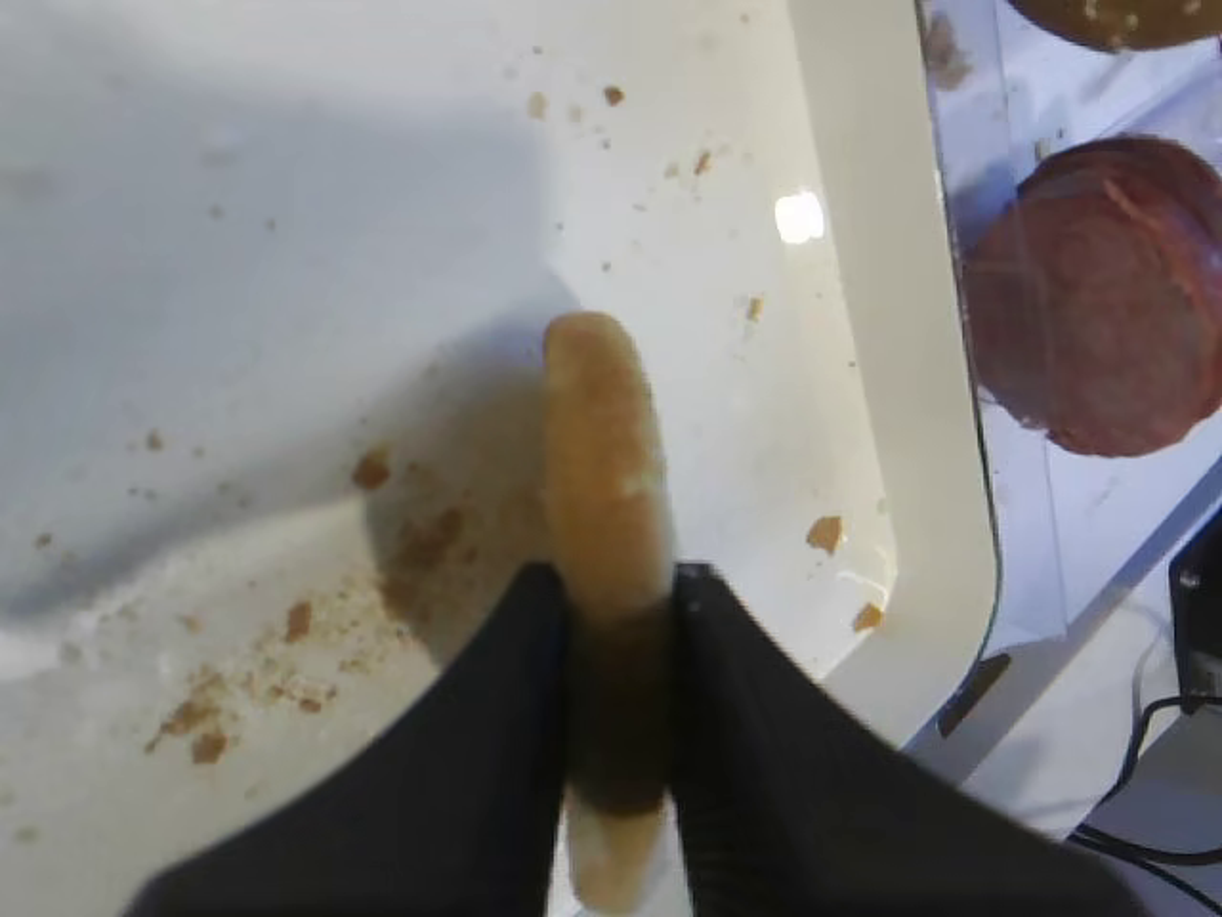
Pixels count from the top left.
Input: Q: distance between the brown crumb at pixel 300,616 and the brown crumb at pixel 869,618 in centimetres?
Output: Just about 15.4 cm.
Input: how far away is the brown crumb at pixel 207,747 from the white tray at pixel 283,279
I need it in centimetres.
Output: That's roughly 7.5 cm.
